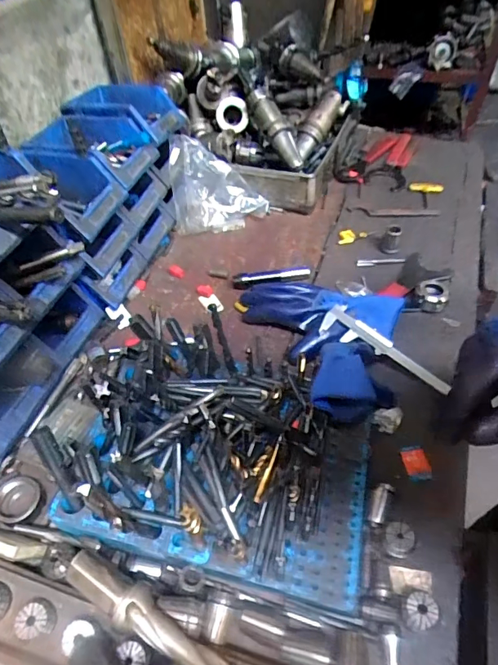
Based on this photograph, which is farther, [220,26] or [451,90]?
[451,90]

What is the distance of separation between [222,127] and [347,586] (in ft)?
2.449

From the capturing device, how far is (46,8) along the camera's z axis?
24.25 inches

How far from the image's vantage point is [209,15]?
3.025 feet

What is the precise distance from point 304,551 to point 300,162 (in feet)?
1.914

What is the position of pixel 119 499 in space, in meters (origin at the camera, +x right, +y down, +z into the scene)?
(-0.127, 0.164, 0.451)

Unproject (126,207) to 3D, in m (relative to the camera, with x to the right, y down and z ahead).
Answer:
(-0.172, -0.174, 0.645)

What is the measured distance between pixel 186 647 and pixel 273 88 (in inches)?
35.34

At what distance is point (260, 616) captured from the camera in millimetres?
409

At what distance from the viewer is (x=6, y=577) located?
16.59 inches

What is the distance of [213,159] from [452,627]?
2.232 ft

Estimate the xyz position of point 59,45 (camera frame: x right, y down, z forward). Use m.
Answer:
(-0.265, -0.400, 0.642)

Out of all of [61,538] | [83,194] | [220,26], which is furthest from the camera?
[220,26]

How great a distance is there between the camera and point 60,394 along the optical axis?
1.893 feet

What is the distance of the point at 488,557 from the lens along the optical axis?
1.631 ft

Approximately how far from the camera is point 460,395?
1.263ft

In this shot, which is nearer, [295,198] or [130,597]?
[130,597]

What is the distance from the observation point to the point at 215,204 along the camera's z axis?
2.560 feet

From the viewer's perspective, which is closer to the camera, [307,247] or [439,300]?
[439,300]

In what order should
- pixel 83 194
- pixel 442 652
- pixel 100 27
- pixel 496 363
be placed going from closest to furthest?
pixel 496 363
pixel 442 652
pixel 83 194
pixel 100 27

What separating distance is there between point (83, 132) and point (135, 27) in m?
0.242

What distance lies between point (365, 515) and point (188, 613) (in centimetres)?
19.3

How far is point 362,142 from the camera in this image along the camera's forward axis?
0.896 metres
